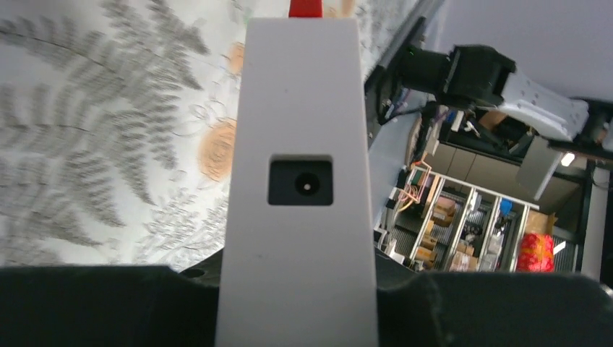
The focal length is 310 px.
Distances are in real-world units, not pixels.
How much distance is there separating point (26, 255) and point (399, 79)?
1.567ft

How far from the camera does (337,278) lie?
2.60 inches

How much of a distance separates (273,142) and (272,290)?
3.4 centimetres

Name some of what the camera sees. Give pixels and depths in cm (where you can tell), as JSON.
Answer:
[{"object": "red plug", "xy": [305, 7]}, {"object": "round socket", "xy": [301, 184], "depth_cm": 7.4}]

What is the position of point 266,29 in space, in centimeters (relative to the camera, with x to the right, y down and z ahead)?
(-1.2, -4.2, 8.7)

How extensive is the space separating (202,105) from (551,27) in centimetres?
76.5

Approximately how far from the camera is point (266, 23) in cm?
8.8

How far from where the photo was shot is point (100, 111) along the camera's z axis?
5.02 inches

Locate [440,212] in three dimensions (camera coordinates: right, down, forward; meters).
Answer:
(1.679, 0.457, 3.923)

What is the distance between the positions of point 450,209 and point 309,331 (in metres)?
4.26

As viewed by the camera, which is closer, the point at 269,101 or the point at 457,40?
the point at 269,101

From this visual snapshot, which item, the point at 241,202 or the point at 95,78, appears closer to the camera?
the point at 241,202

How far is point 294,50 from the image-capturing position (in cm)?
8.5

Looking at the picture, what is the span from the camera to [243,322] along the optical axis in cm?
6.3

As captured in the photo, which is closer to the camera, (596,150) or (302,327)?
(302,327)

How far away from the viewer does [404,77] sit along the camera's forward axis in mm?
485

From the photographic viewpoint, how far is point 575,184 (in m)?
3.66

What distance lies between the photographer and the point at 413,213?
398.6 cm
